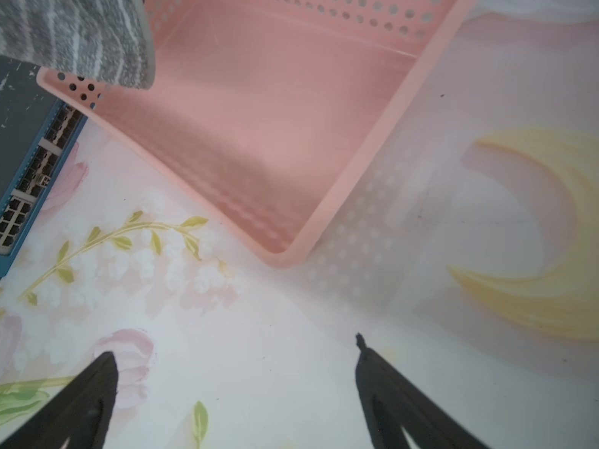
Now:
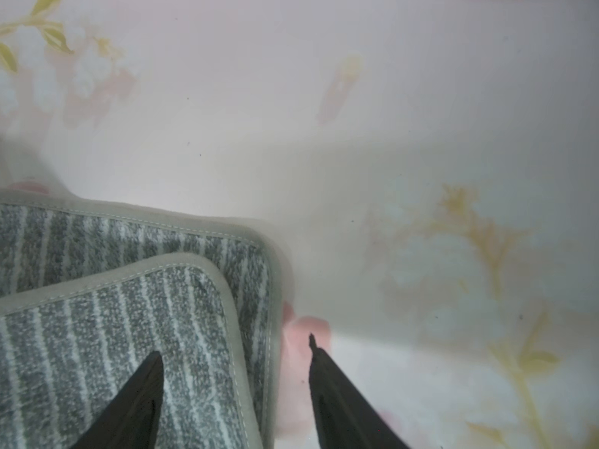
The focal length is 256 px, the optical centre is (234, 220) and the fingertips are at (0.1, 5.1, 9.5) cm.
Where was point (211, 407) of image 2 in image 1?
out of view
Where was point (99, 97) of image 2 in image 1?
[209, 296]
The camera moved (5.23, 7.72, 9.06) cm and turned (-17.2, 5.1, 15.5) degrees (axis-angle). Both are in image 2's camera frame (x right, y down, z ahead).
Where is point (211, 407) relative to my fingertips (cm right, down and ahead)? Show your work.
In image 1: out of view, so can't triangulate
Depth ≈ 14.7 cm
Right of the camera ≈ -1.3 cm
Down from the camera ≈ 10.1 cm
Offset = (right, down, depth) − fingertips = (-1.3, 10.1, 14.7) − (0.1, 5.1, 9.5) = (-1.4, 5.0, 5.2) cm
Between the fingers? no
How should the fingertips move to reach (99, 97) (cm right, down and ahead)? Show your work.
In image 1: (209, 296)
Lens distortion: small, but non-square pixels can throw off triangulation
Depth ≈ 17.0 cm
Right of the camera ≈ -9.0 cm
Down from the camera ≈ -7.7 cm
Offset = (right, down, depth) − fingertips = (-9.0, -7.7, 17.0) − (0.1, 5.1, 9.5) = (-9.1, -12.8, 7.5) cm
Between the fingers? no
